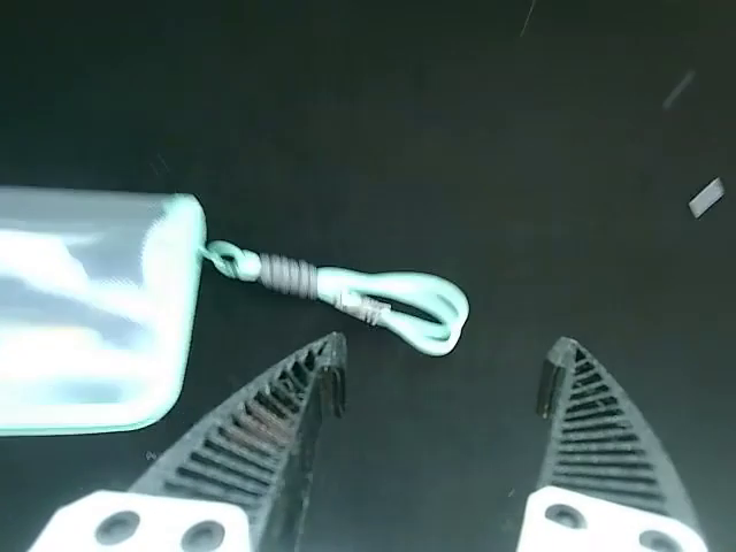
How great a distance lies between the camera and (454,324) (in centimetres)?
31.6

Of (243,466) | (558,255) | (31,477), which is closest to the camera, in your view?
(243,466)

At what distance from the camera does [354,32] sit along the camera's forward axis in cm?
33.9

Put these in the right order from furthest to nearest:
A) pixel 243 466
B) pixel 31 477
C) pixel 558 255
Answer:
pixel 558 255
pixel 31 477
pixel 243 466

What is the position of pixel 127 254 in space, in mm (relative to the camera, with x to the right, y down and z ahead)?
(-140, -12, 288)

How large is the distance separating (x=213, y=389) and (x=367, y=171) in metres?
0.159

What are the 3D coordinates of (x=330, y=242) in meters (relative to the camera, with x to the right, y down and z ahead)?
(-0.030, -0.021, 0.316)

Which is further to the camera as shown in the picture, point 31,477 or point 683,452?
point 683,452

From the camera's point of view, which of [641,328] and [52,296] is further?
[641,328]

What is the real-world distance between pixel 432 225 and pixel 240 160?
4.91 inches

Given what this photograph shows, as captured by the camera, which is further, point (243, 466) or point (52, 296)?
point (52, 296)

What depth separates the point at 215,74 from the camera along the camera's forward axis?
31.9cm

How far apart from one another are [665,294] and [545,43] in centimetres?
19.2

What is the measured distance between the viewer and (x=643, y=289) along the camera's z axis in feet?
1.155

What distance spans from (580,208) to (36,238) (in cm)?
32.9

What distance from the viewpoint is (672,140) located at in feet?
1.212

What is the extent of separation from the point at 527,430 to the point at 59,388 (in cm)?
26.8

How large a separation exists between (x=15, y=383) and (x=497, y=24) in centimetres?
36.3

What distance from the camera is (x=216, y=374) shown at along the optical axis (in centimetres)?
29.4

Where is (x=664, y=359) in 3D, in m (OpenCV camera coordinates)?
(0.190, 0.056, 0.349)

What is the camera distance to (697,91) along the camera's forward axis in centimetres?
37.8

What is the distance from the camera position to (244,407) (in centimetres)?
10.9

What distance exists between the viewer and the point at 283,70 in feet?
1.074
